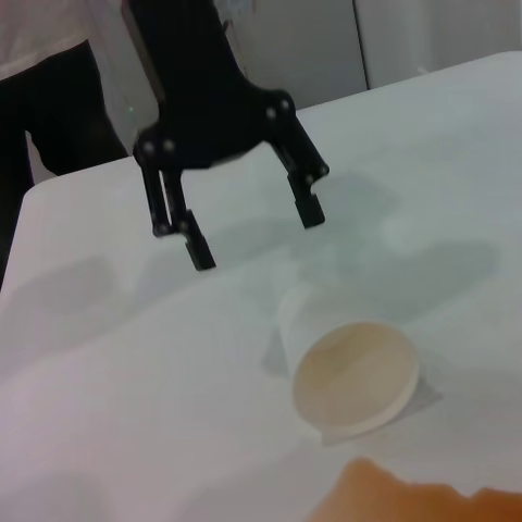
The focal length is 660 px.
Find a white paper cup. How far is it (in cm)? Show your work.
Location: (351, 363)
Edges: (289, 368), (411, 344)
Size in the image = sqrt((411 - 289)^2 + (368 - 344)^2) = 124 px
Real size ≈ 8.3 cm
Depth = focal length * real size / size in the image = 660 * 8.3 / 124 = 44.2 cm
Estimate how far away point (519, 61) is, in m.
0.80
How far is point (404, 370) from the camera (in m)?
0.42
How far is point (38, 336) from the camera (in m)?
0.50
